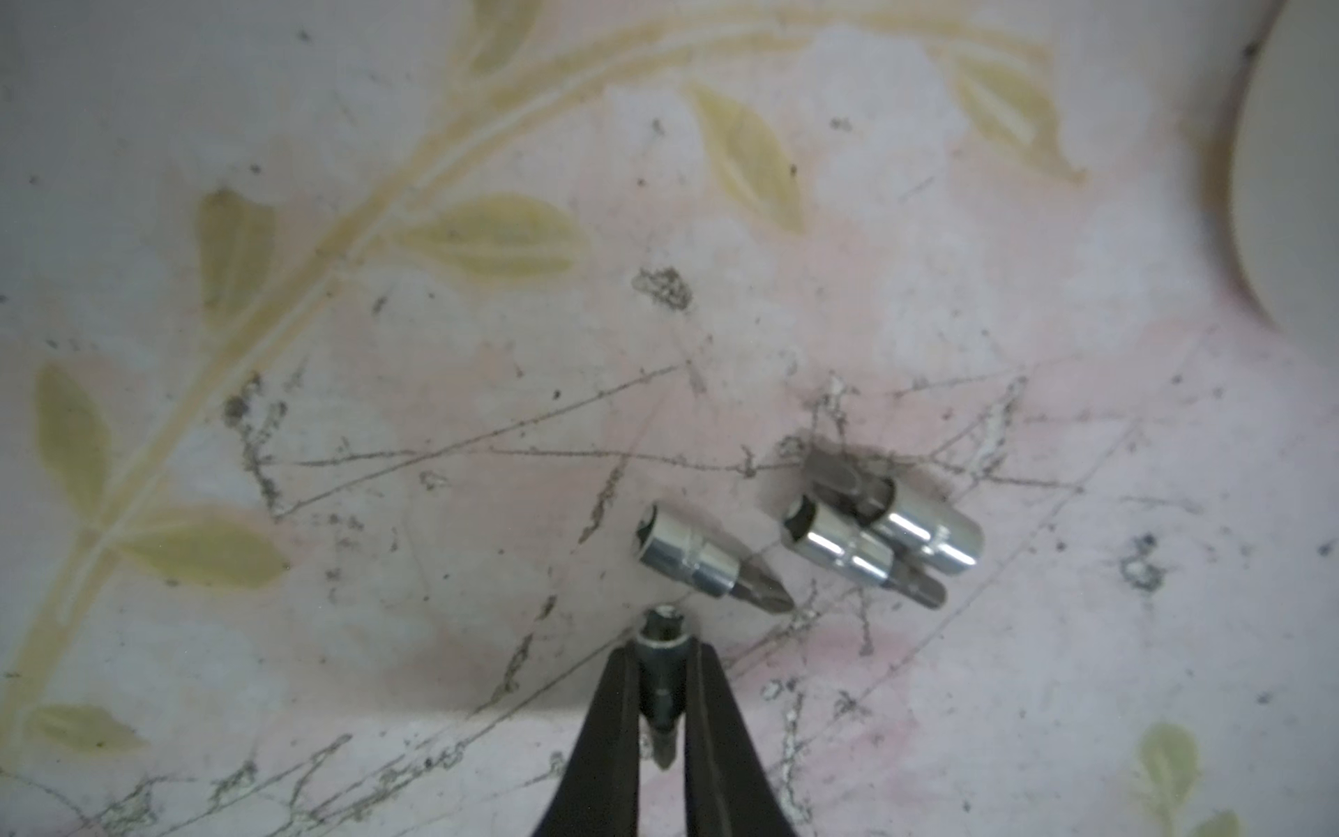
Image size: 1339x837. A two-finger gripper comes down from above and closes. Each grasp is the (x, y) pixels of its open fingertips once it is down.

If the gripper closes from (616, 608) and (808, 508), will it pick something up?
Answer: No

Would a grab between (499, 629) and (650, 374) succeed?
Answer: No

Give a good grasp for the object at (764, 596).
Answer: [[648, 674], [765, 401]]

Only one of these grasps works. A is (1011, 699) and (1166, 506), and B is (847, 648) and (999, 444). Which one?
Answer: B

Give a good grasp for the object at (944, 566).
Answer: [[819, 617], [928, 418]]

